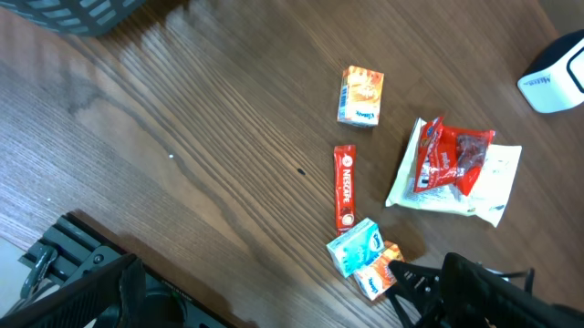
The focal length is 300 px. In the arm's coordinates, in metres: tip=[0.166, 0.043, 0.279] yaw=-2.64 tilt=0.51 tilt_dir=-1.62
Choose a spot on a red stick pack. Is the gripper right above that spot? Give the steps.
Red stick pack: at (345, 151)
Spot straight below the gripper: (225, 184)
Error right in the picture ~ 0.162 m
Error up in the picture ~ 0.044 m
Picture right, in the arm's axes = (cos(yaw), sin(yaw)) = (cos(-2.64), sin(-2.64)) = (-0.877, -0.481)
Picture up, in the arm's axes = (-sin(yaw), cos(yaw)) = (0.481, -0.877)
Move = error right * picture right + error up * picture up = 0.162 * (-0.877, -0.481) + 0.044 * (0.481, -0.877) = (-0.121, -0.117) m
Goal = tip + move = (0.166, 0.043) + (-0.121, -0.117) = (0.045, -0.074) m
Distance to move = sqrt((-0.121)**2 + (-0.117)**2) = 0.168 m
Lined up (within 0.02 m)? 0.168 >= 0.02, so no
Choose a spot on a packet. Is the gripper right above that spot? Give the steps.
Packet: at (361, 86)
Spot straight below the gripper: (225, 184)
Error right in the picture ~ 0.176 m
Error up in the picture ~ 0.133 m
Picture right, in the arm's axes = (cos(yaw), sin(yaw)) = (cos(-2.64), sin(-2.64)) = (-0.877, -0.481)
Picture up, in the arm's axes = (-sin(yaw), cos(yaw)) = (0.481, -0.877)
Move = error right * picture right + error up * picture up = 0.176 * (-0.877, -0.481) + 0.133 * (0.481, -0.877) = (-0.090, -0.201) m
Goal = tip + move = (0.166, 0.043) + (-0.090, -0.201) = (0.076, -0.158) m
Distance to move = sqrt((-0.090)**2 + (-0.201)**2) = 0.220 m
Lined up (within 0.02 m)? 0.220 >= 0.02, so no
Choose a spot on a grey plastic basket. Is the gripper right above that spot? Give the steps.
Grey plastic basket: at (84, 17)
Spot straight below the gripper: (225, 184)
Error right in the picture ~ -0.134 m
Error up in the picture ~ 0.161 m
Picture right, in the arm's axes = (cos(yaw), sin(yaw)) = (cos(-2.64), sin(-2.64)) = (-0.877, -0.481)
Picture up, in the arm's axes = (-sin(yaw), cos(yaw)) = (0.481, -0.877)
Move = error right * picture right + error up * picture up = -0.134 * (-0.877, -0.481) + 0.161 * (0.481, -0.877) = (0.195, -0.077) m
Goal = tip + move = (0.166, 0.043) + (0.195, -0.077) = (0.361, -0.034) m
Distance to move = sqrt(0.195**2 + (-0.077)**2) = 0.210 m
Lined up (within 0.02 m)? 0.210 >= 0.02, so no
